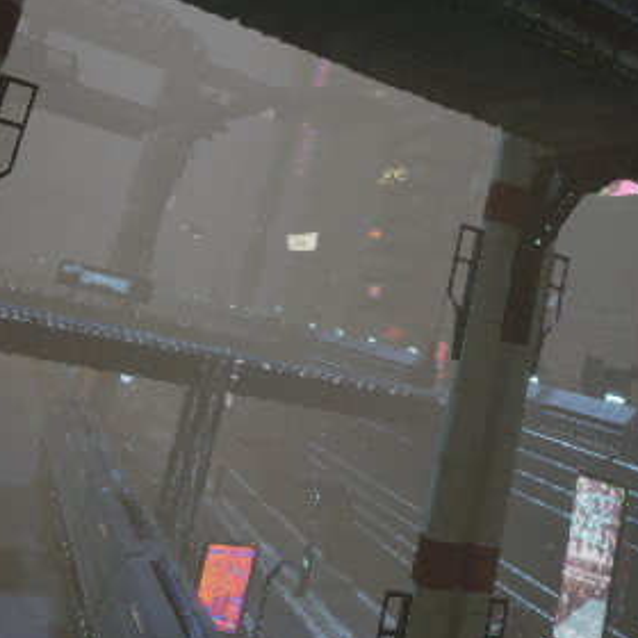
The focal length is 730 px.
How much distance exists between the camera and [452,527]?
18673 mm

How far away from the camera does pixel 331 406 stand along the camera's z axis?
133 ft

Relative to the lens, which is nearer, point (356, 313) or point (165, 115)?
point (165, 115)

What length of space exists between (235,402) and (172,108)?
29.2 metres

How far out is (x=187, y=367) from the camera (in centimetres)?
3691

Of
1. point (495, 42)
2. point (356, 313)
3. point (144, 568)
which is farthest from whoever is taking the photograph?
point (356, 313)

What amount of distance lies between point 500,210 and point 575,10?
7.00 m

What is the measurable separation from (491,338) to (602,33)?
842 centimetres

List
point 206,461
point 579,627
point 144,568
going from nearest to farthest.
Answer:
point 144,568 < point 579,627 < point 206,461

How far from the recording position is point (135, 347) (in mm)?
35706

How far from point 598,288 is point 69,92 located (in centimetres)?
4838

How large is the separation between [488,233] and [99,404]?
173 feet

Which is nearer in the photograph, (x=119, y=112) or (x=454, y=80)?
(x=454, y=80)

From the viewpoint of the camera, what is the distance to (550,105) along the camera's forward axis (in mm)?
14908

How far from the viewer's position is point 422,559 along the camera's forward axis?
18662mm

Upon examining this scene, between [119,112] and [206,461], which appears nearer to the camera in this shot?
[206,461]

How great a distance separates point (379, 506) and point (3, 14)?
38146 mm

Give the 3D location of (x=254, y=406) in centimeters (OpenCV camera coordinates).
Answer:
(-579, 752, 6988)

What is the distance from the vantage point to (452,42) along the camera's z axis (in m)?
12.9

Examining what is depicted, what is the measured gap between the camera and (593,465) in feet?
104

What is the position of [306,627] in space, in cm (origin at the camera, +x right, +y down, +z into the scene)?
(-47, 1486, 3939)

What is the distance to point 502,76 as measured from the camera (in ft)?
45.6

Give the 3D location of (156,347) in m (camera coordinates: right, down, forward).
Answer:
(-7.70, 1.09, 36.07)
